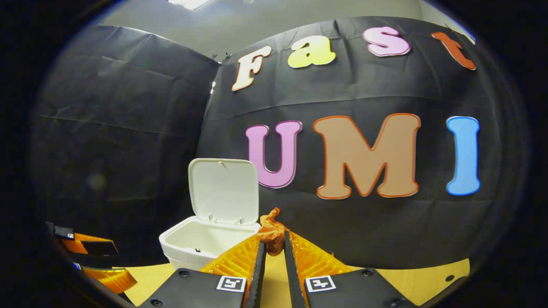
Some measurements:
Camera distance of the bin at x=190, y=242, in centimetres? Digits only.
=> 28.5
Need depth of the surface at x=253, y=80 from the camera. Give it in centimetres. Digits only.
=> 74.7
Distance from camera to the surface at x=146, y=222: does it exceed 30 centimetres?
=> Yes.
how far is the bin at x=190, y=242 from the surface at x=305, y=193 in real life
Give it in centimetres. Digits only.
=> 38.4
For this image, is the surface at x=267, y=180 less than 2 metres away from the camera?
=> Yes.
